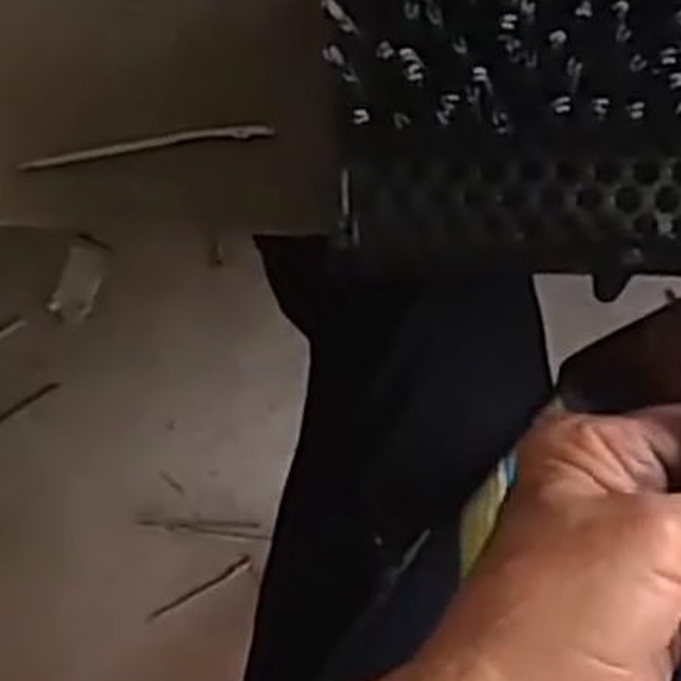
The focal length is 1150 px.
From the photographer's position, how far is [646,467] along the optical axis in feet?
1.03

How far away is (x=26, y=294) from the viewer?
40.28 inches

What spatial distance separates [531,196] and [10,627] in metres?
0.75

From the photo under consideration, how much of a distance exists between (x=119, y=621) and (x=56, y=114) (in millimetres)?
627

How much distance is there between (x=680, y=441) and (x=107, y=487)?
75.8 centimetres

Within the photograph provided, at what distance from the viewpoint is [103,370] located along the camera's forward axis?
39.24 inches

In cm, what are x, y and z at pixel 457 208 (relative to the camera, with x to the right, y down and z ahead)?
(4.7, -5.3, 45.5)

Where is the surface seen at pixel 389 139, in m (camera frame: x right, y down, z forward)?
(0.020, -0.080, 0.452)

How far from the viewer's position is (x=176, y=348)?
38.37 inches

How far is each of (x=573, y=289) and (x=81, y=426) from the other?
0.46m

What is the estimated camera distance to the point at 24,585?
1.03 metres

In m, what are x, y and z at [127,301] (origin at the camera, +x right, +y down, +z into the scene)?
(-0.179, -0.033, 0.979)

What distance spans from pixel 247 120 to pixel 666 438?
0.23 m

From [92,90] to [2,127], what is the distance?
0.135 ft

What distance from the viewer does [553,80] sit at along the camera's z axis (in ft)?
1.42

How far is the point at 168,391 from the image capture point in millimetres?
984

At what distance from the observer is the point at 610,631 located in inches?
10.87

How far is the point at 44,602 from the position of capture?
1024 mm
